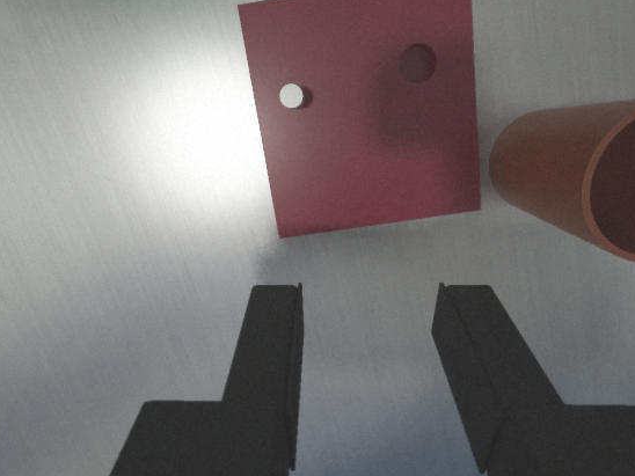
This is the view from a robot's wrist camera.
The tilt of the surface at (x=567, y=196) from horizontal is 88°.
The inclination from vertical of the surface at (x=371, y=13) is 90°.
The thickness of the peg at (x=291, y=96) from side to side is 0.3 inches.
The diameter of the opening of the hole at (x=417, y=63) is 0.5 inches.
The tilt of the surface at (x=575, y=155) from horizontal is 88°.
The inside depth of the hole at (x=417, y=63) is 0.2 inches.
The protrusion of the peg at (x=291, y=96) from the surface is 0.5 inches.
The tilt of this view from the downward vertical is 18°.
